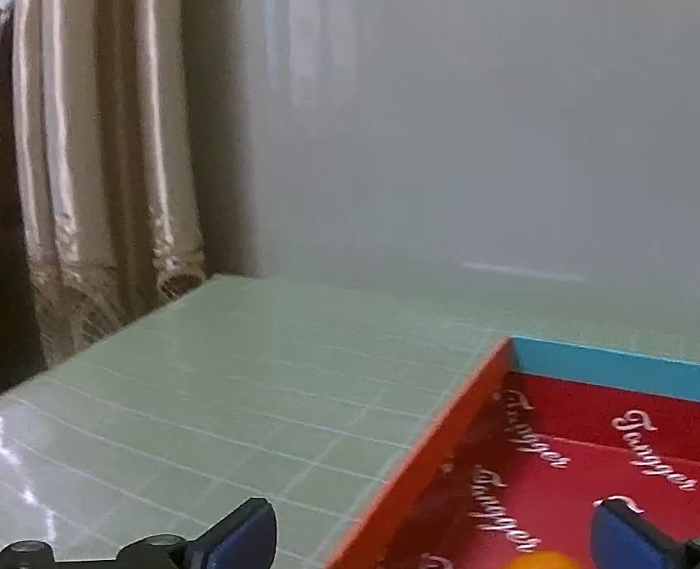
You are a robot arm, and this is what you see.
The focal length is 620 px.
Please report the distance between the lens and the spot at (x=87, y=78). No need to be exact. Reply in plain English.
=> The camera is 0.57 m from the spot at (x=87, y=78).
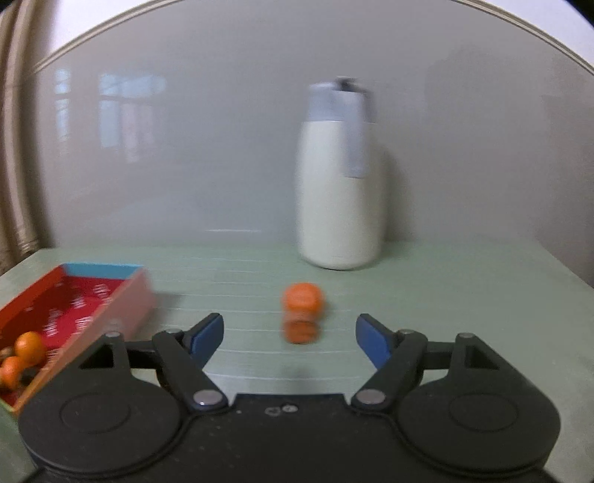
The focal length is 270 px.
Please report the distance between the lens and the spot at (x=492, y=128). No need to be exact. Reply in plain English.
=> The camera is 0.38 m from the spot at (x=492, y=128).
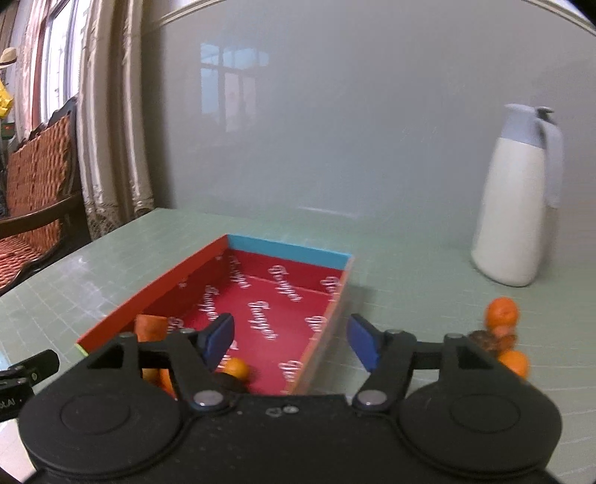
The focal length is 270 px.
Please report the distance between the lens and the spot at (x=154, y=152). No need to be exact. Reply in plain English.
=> The camera is 0.64 m from the spot at (x=154, y=152).
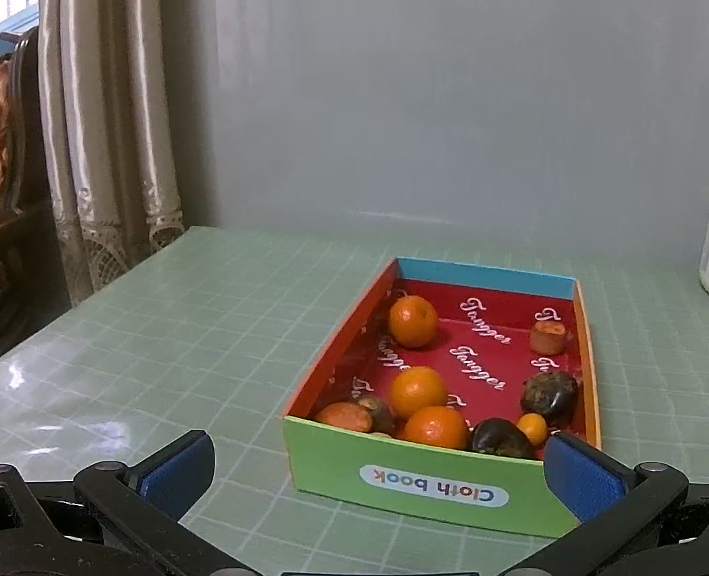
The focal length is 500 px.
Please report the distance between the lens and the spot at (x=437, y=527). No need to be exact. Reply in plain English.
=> The camera is 0.24 m from the spot at (x=437, y=527).
